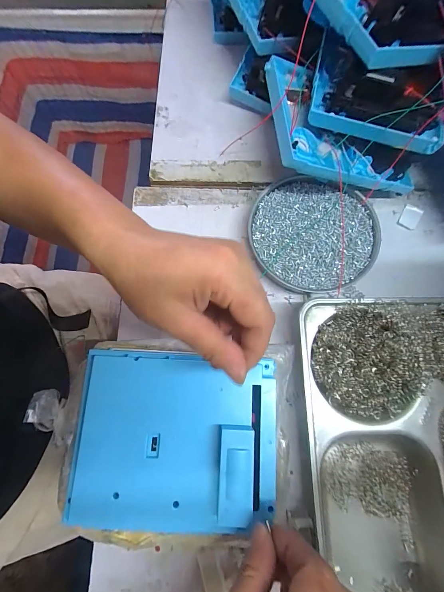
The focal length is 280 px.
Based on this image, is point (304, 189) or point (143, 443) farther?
point (304, 189)

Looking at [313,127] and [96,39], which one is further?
[96,39]

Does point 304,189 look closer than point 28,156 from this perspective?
No

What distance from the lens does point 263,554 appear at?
16.0 cm

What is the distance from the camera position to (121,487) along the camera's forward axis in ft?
0.675

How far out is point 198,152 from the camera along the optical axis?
13.32 inches

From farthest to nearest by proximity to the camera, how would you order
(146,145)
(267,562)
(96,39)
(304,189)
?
(146,145) > (96,39) > (304,189) > (267,562)

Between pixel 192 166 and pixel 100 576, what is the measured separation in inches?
16.34

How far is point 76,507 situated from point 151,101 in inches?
46.17

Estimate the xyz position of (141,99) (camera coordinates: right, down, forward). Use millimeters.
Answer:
(-289, -702, 1001)

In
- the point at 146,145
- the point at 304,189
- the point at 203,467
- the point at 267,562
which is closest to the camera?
the point at 267,562

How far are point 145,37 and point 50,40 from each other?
295 millimetres

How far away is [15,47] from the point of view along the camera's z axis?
85.9 centimetres

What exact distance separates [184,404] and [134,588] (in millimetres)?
172

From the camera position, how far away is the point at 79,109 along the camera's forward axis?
104.8 cm

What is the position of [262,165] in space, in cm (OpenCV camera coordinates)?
(4.8, -15.5, 33.3)

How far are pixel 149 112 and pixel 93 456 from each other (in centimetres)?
117.7

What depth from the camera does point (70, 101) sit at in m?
1.020

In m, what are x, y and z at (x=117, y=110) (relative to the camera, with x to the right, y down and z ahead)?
(-0.391, -0.697, 1.051)

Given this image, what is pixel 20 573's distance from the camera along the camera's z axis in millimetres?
518

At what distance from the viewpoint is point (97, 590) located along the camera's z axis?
0.241 meters

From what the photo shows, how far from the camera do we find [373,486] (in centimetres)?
25.1

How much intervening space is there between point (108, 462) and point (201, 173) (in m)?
0.304
